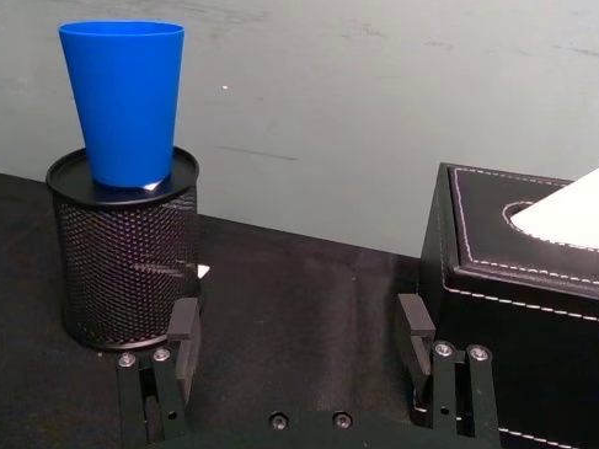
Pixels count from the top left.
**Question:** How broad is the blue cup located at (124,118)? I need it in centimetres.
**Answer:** 4.9 centimetres

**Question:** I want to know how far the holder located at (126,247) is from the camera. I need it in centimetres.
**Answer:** The camera is 24.9 centimetres from the holder located at (126,247).

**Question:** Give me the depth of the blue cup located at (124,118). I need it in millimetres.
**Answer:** It's roughly 238 millimetres from the lens.

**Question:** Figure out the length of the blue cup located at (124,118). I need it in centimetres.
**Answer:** 9.2 centimetres, roughly.

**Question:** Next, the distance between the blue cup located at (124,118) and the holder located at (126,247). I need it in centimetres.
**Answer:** Just about 6.7 centimetres.

